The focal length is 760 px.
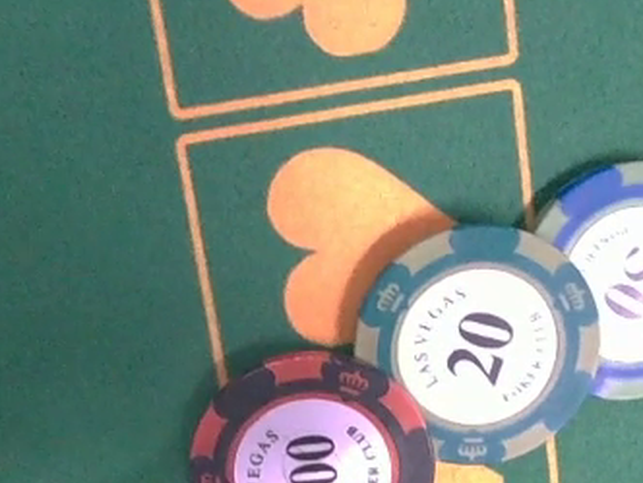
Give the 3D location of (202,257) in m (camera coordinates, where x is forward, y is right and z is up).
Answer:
(0.121, -0.019, -0.003)

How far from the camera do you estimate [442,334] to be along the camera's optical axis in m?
0.12

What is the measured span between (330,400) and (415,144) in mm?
43

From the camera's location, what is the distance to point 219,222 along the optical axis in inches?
4.76

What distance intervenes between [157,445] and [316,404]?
2.8 centimetres

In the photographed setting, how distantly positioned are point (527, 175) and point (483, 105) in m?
0.01

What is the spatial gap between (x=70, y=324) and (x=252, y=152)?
1.57 inches

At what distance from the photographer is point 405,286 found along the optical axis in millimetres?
123

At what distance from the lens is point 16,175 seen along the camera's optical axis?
0.12 metres

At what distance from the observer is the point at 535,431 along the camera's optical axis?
128mm

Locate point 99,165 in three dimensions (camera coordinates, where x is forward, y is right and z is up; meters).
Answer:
(0.117, -0.034, 0.012)

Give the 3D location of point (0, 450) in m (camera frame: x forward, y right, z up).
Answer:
(0.118, -0.053, -0.034)

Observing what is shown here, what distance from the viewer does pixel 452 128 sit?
0.414ft

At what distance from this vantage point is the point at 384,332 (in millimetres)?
124

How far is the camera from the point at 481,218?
0.13m

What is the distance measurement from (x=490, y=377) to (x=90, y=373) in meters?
0.07

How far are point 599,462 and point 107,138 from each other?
0.10 metres

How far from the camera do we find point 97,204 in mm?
117
